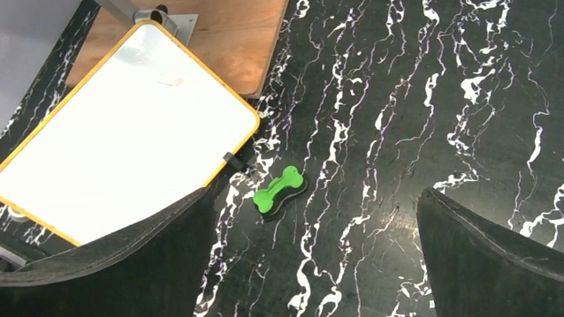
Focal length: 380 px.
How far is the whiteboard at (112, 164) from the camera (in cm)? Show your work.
Real size ~ 29.8 cm
Edge pixels: (50, 229), (207, 67)
Size in the image = sqrt((207 - 50)**2 + (229 - 67)**2) = 226 px
Depth = focal length * real size / size in the image = 380 * 29.8 / 226 = 50.1 cm
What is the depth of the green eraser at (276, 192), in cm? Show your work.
Real size ~ 7.4 cm
Edge pixels: (257, 208), (301, 174)
Size in the image = sqrt((301 - 257)**2 + (208 - 174)**2) = 56 px
Depth = focal length * real size / size in the image = 380 * 7.4 / 56 = 50.2 cm
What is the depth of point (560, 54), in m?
0.497
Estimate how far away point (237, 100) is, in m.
0.554
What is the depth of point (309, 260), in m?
0.495
